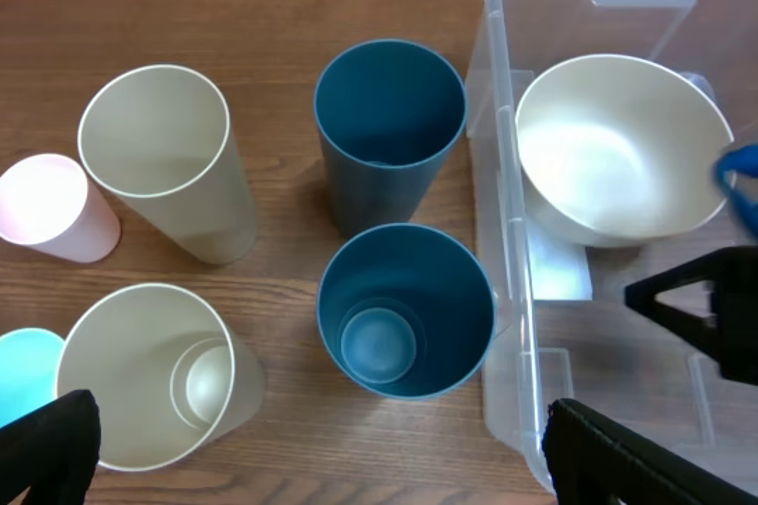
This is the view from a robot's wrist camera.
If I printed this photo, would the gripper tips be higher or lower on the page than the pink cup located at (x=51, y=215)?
lower
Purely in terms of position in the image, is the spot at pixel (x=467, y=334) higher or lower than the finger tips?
higher
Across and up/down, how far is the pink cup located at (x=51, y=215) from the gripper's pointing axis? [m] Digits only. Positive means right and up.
[-0.222, -0.060]
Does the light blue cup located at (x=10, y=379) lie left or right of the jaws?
left
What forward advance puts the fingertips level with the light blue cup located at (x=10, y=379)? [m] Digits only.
0.189
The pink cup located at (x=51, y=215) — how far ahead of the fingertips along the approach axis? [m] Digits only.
0.270
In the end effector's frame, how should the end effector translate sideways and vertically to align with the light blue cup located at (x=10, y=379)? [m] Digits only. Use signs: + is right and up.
[-0.235, -0.159]
